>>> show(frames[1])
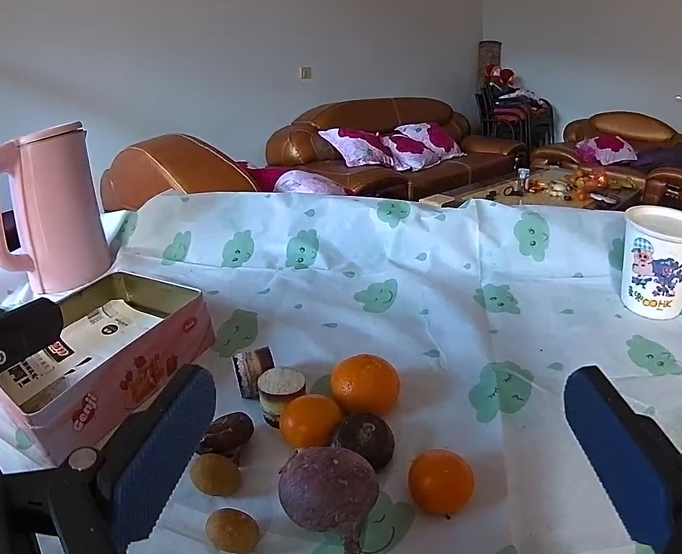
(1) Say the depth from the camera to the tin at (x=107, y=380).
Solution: 27.2 centimetres
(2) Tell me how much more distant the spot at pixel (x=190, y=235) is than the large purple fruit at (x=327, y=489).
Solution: 39.3 centimetres
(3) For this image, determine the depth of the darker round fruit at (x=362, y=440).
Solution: 23.8 centimetres
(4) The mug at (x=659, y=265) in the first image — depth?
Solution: 31.9 centimetres
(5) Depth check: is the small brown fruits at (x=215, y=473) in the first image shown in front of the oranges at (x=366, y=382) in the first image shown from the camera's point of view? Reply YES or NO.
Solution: YES
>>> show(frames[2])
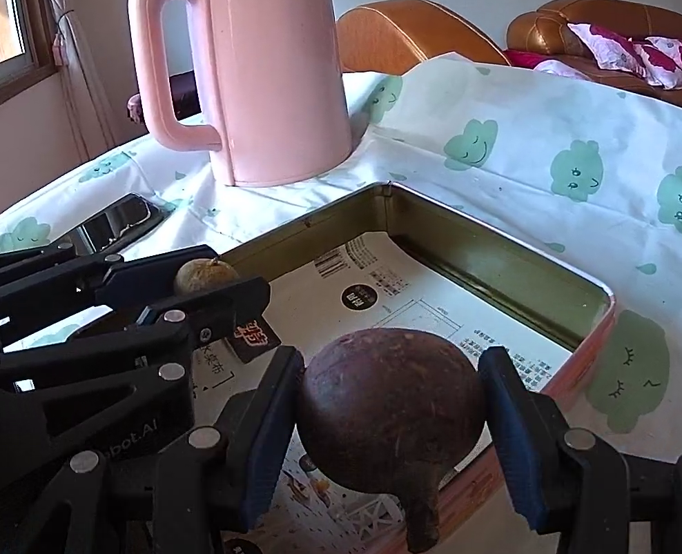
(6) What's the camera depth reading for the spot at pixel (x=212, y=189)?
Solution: 36.8 centimetres
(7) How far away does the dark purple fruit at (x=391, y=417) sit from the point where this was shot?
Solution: 8.8 centimetres
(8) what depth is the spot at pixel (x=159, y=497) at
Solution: 6.0 centimetres
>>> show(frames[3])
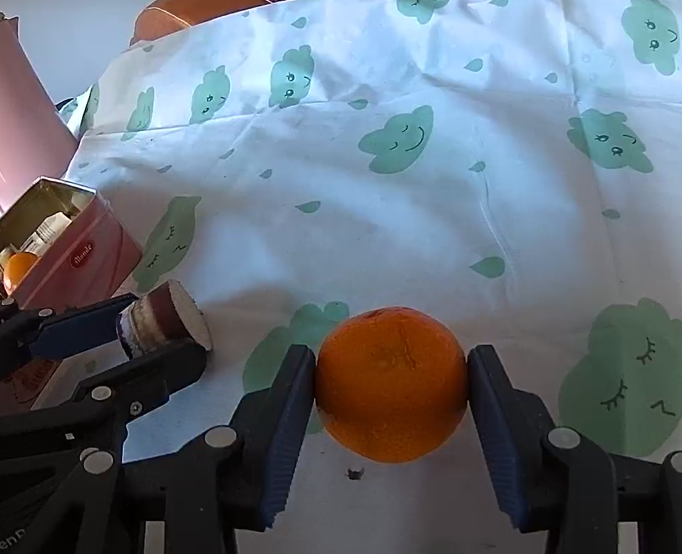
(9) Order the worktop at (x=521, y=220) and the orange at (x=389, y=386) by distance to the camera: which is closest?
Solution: the orange
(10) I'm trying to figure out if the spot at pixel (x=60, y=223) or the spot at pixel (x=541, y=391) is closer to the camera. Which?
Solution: the spot at pixel (x=541, y=391)
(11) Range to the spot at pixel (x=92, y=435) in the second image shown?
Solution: 7.9 centimetres
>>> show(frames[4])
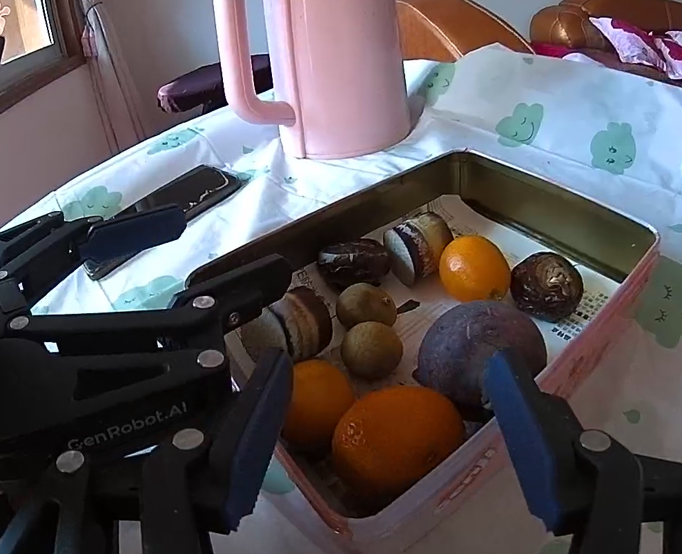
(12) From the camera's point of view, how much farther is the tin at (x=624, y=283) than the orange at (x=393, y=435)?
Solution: 2.2 centimetres
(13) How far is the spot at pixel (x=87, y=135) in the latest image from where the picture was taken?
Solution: 167.4 centimetres
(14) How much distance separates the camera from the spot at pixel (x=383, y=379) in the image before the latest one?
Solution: 10.7 centimetres
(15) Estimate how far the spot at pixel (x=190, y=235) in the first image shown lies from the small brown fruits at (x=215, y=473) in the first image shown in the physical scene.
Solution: 41.9 centimetres
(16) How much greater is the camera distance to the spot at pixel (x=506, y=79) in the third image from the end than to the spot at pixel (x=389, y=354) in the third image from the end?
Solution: 25.0 centimetres
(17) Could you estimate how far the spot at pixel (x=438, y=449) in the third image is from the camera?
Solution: 12.3 centimetres
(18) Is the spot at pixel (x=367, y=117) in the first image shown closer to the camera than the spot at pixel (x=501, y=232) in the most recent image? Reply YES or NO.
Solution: NO
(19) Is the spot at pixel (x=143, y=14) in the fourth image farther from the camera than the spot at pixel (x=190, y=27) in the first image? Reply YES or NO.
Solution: NO
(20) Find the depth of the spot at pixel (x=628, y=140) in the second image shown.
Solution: 27.6 centimetres
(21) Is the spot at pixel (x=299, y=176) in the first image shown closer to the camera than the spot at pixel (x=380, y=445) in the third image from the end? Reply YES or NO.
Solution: NO
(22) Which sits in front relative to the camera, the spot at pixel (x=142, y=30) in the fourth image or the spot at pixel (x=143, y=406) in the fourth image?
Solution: the spot at pixel (x=143, y=406) in the fourth image
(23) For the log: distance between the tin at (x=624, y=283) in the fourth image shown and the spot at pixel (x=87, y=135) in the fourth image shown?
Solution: 212.9 centimetres
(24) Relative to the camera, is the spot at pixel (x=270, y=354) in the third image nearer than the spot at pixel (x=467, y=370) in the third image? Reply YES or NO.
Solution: NO
